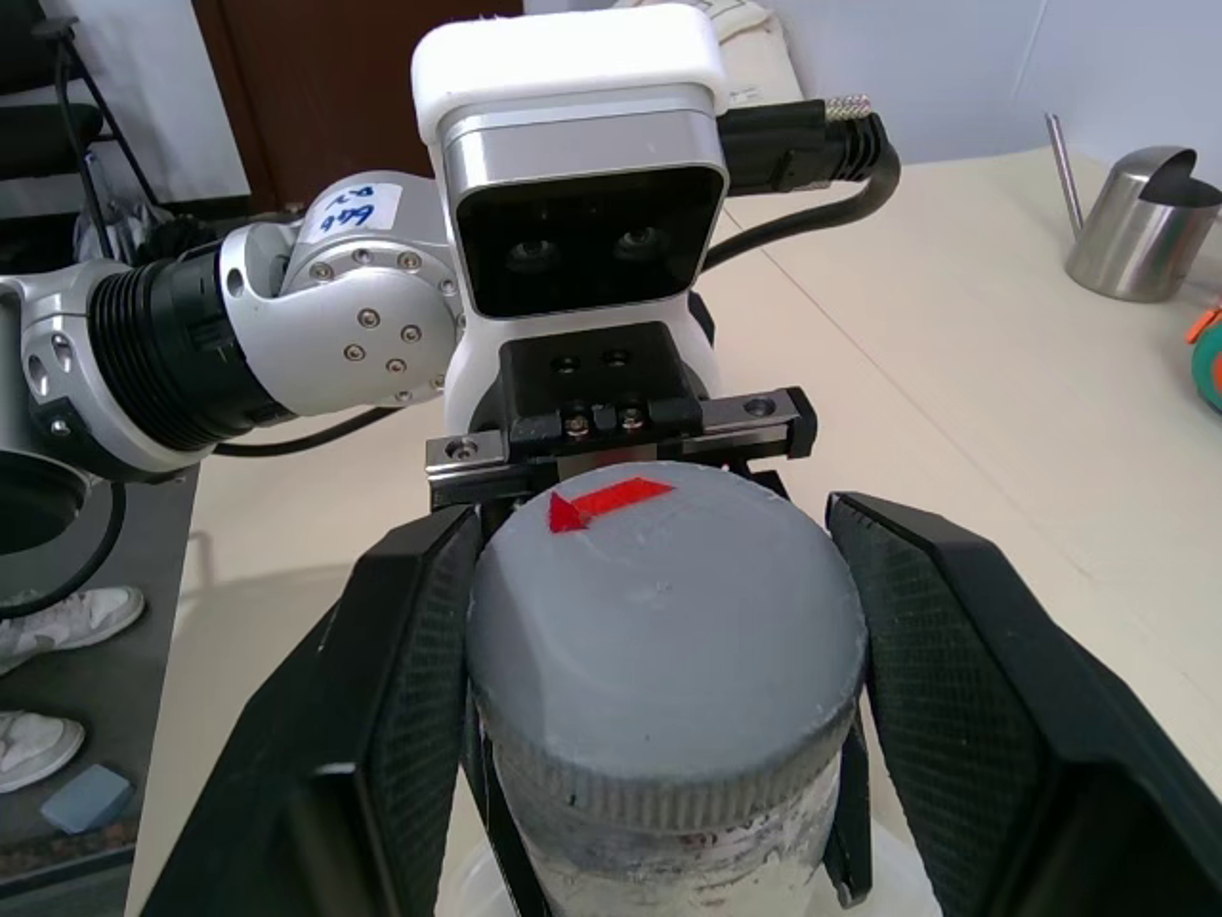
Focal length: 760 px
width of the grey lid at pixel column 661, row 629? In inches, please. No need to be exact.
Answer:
I'd say 2 in.
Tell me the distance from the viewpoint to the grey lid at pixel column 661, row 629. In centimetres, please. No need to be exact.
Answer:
I'd estimate 9 cm.
